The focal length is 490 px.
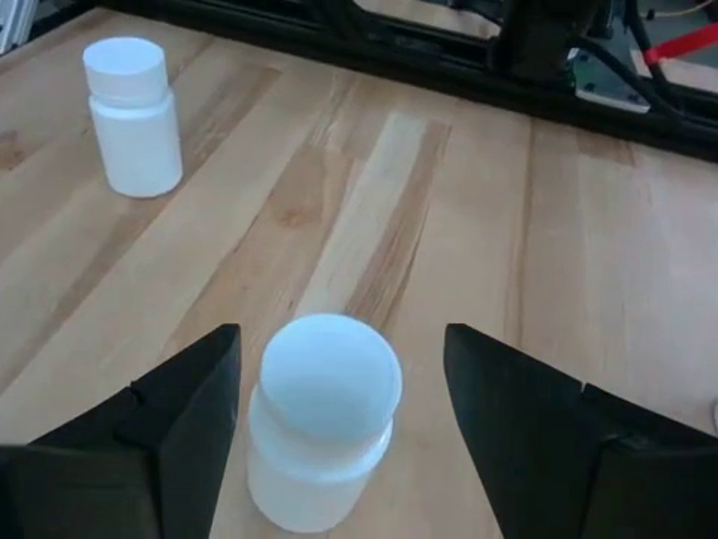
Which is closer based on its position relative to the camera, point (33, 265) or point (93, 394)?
point (93, 394)

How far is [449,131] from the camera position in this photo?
0.347 meters

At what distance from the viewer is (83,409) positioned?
0.171 metres

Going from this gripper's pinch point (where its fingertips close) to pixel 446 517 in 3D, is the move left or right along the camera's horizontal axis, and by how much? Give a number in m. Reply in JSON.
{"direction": "right", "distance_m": 0.031}

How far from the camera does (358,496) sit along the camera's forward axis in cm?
15.4

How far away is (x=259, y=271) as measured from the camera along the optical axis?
231 millimetres

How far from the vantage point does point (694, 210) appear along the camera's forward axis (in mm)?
327

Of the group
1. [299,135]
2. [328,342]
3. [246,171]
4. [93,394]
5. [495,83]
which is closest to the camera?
[328,342]

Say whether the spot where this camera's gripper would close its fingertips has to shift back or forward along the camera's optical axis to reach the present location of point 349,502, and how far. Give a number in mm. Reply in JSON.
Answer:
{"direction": "forward", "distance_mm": 40}

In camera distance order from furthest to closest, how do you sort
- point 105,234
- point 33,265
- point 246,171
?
point 246,171
point 105,234
point 33,265

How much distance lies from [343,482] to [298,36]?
1.147 ft

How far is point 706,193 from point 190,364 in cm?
37.3

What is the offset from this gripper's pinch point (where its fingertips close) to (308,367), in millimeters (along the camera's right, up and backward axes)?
(-11, -6, -11)

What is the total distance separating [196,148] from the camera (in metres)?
0.288

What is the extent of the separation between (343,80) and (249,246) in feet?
0.639

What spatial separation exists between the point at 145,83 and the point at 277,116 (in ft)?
0.406

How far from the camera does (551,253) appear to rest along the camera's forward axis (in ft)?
0.906

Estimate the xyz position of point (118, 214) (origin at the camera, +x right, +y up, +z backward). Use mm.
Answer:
(-125, 28, -240)

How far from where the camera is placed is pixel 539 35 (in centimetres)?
34.6

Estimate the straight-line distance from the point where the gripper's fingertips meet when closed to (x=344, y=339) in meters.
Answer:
0.019

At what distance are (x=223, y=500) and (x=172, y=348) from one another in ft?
0.214

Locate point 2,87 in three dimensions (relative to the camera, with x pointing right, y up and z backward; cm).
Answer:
(-23.8, 12.2, -29.8)

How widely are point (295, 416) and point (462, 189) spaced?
222 millimetres

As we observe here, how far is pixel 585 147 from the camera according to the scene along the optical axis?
36.0 centimetres

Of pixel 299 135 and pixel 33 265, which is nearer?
pixel 33 265

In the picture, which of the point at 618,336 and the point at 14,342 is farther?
the point at 618,336

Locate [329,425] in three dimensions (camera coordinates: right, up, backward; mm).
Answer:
(-7, -36, -113)
